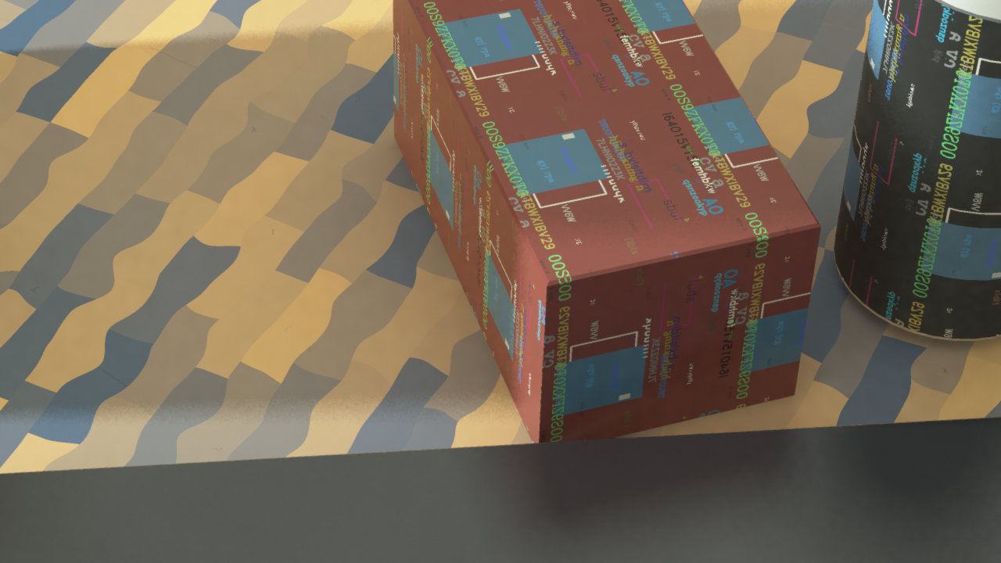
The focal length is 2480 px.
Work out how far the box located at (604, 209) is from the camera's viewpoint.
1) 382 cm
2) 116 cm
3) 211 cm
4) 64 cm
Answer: 4
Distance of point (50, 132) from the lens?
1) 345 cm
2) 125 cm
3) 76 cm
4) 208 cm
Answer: 3
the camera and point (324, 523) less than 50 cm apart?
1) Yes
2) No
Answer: 2
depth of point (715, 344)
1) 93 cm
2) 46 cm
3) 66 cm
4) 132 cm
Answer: 3
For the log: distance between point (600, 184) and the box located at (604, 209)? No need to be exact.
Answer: 1 cm
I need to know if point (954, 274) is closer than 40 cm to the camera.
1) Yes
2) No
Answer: 2
